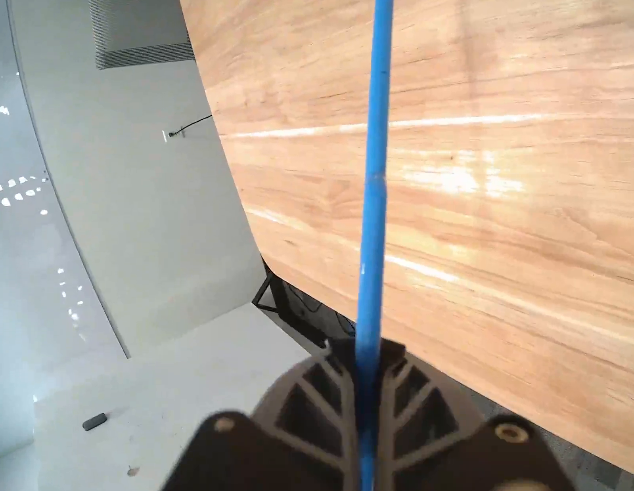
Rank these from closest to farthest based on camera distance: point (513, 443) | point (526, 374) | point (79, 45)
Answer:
1. point (513, 443)
2. point (526, 374)
3. point (79, 45)

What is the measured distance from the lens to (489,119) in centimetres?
29.0

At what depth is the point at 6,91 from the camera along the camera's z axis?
1908mm

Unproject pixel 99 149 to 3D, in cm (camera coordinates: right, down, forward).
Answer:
(-128.1, -55.7, 224.9)

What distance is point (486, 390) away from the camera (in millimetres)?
410

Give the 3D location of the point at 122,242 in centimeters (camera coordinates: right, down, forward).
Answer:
(-121.4, -1.8, 243.5)

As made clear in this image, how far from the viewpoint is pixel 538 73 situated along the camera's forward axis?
0.243m

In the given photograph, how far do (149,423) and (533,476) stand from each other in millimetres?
2171

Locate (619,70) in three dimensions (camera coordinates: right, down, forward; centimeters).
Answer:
(18.2, -10.9, 19.7)

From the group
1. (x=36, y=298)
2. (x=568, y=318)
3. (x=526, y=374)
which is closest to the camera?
(x=568, y=318)

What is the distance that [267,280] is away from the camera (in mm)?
2895

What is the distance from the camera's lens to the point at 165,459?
1.646 meters

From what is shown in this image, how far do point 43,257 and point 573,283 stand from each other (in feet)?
8.639

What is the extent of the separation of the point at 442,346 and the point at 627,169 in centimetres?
29.9

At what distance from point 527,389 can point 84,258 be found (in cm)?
255.4

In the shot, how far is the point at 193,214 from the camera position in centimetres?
263.5

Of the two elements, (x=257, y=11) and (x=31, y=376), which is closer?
(x=257, y=11)

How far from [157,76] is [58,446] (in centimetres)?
210.0

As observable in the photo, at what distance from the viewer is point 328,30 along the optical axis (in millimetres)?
416

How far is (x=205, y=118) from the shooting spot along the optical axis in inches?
99.52

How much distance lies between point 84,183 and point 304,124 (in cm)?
219.0

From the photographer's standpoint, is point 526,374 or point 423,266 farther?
point 423,266

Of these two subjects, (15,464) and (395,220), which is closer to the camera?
(395,220)
